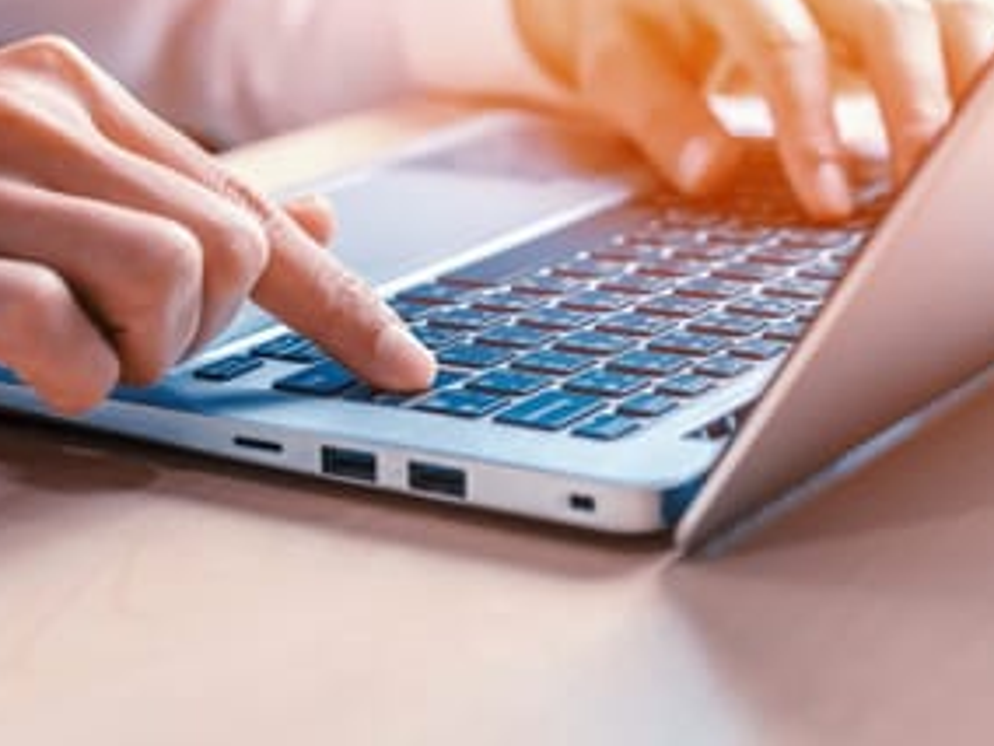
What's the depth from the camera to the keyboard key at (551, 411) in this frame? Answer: 71.1 centimetres.
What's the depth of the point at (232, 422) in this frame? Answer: 72.7 centimetres.
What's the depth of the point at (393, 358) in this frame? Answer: 73.5 centimetres.
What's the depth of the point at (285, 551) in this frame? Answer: 69.0 centimetres.
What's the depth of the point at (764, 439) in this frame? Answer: 65.9 centimetres.
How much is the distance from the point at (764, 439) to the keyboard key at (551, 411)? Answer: 6.2 centimetres.
